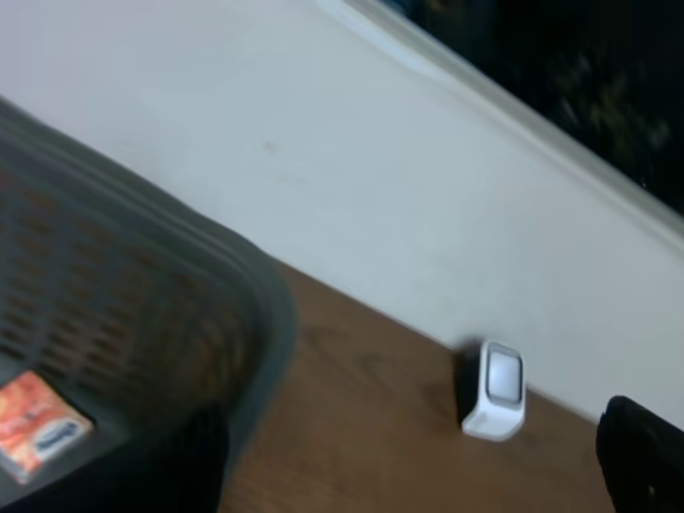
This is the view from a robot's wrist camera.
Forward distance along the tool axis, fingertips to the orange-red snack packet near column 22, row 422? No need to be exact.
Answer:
0.20 metres
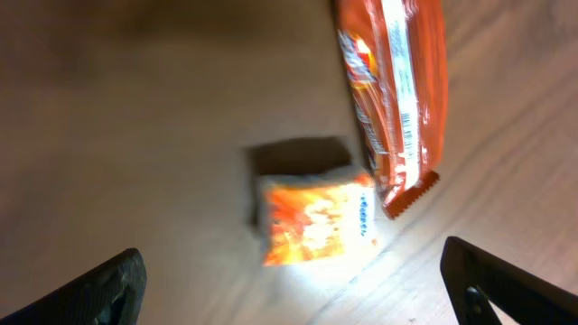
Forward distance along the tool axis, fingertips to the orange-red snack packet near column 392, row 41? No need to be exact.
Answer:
0.10 metres
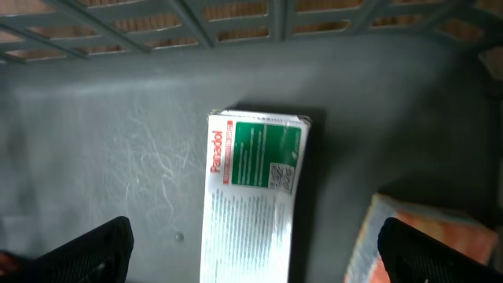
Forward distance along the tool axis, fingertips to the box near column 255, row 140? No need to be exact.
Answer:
0.05 metres
